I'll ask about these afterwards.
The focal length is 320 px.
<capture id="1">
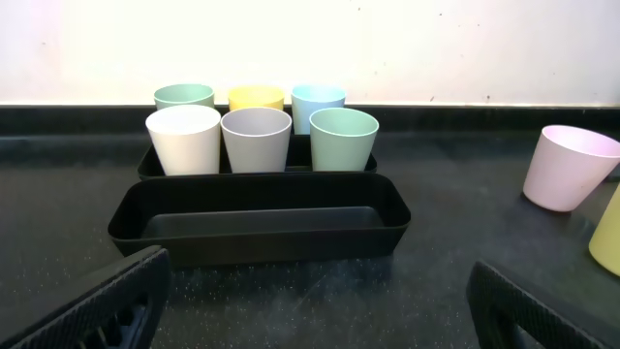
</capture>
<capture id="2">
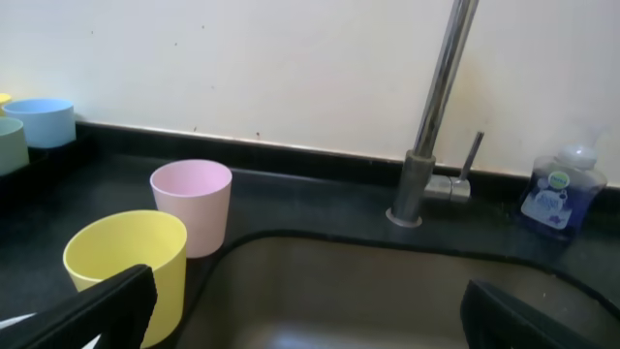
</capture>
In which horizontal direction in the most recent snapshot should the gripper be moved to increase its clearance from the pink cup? Right
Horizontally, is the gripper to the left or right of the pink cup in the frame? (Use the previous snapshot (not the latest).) Left
